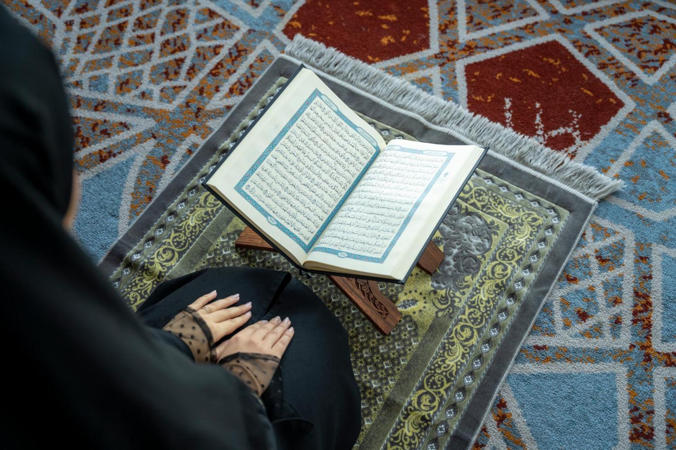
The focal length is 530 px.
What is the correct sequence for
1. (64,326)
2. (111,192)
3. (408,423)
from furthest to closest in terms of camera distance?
(111,192) > (408,423) > (64,326)

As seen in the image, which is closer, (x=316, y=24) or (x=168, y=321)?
(x=168, y=321)

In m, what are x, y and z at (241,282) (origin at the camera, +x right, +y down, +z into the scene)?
(-0.20, 0.12, 1.10)

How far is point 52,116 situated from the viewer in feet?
1.71

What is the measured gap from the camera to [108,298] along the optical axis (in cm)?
51

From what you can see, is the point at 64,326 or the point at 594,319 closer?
the point at 64,326

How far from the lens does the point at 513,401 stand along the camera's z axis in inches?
50.4

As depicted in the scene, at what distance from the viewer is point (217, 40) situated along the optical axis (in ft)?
5.77

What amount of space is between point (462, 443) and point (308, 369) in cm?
52

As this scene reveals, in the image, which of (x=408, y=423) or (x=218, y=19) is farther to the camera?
(x=218, y=19)

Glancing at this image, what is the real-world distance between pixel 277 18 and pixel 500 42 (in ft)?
2.41

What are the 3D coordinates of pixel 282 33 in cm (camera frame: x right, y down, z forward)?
(-19, -64, 175)

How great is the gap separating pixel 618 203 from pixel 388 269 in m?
0.85

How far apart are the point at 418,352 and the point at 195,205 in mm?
750

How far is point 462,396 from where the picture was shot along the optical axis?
1289 millimetres

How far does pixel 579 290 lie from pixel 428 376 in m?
0.45

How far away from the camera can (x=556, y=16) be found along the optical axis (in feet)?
5.53

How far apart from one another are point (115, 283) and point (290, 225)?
2.17ft

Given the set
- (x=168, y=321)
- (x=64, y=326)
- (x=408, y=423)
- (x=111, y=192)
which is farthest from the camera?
(x=111, y=192)

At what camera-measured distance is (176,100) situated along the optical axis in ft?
5.48

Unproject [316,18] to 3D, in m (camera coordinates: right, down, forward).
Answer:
(-0.07, -0.69, 1.76)

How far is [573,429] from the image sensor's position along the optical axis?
1.25 metres

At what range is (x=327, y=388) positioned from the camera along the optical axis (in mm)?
946
